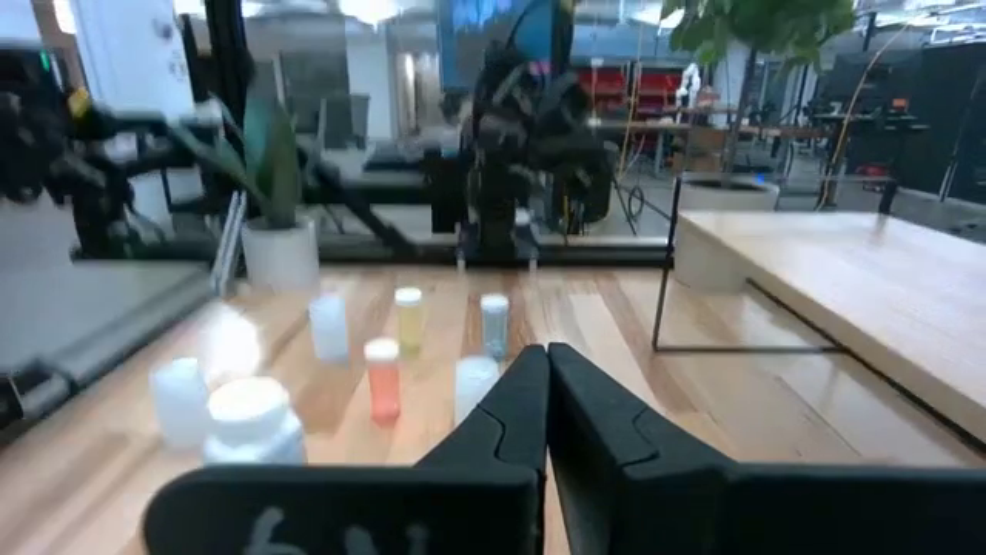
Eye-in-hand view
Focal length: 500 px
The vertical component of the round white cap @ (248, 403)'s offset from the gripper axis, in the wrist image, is 10.1 cm down.
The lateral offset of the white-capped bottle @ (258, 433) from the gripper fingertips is 14.1 cm left.
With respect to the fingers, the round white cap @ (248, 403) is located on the left.
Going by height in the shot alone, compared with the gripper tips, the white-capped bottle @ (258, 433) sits lower.
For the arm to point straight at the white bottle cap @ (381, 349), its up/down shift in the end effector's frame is 12.4 cm down.
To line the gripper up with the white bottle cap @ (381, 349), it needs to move 9.8 cm left.
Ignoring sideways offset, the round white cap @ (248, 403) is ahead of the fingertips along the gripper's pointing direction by 13.3 cm.
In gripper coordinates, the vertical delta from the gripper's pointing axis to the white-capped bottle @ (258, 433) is 11.6 cm down.
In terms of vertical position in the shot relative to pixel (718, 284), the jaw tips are further down.
